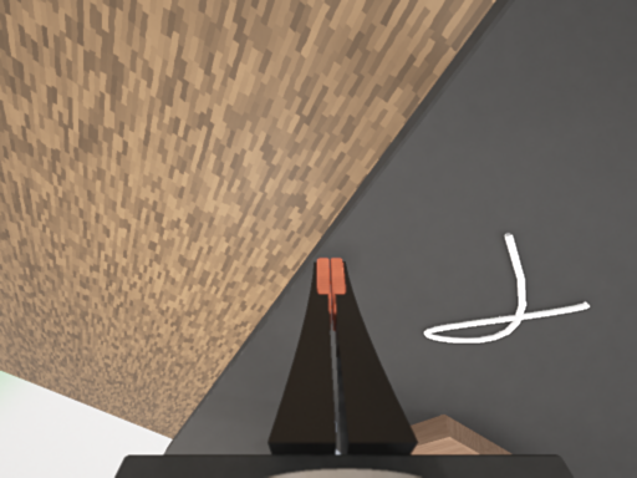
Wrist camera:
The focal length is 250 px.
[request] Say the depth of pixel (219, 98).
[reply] 1.0m
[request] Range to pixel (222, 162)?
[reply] 1.2m
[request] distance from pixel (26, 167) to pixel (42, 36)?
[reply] 0.7m
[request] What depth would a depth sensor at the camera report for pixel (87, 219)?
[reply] 1.5m
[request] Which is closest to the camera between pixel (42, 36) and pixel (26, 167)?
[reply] Pixel (42, 36)
